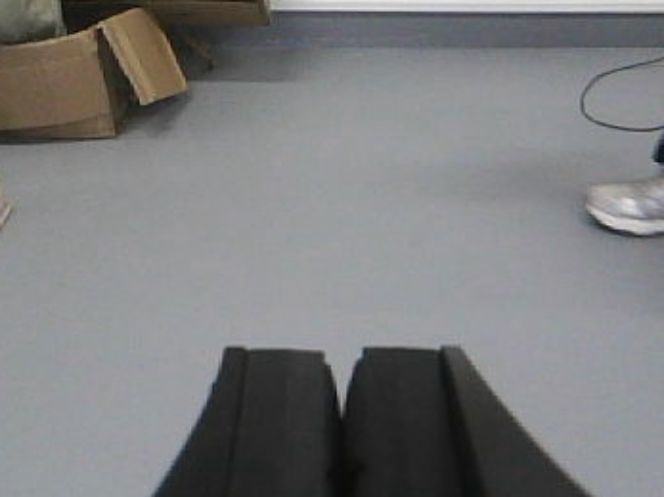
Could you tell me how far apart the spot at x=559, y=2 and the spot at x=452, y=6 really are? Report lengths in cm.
28.9 cm
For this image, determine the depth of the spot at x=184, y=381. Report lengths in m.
The camera is 1.482 m from the spot at x=184, y=381.
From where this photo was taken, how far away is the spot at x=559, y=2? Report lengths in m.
That's 2.515 m.
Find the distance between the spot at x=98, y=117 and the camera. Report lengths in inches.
Around 84.2 in.
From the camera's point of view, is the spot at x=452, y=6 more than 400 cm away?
No
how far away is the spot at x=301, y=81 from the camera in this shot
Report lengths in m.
It's roughly 2.440 m from the lens.
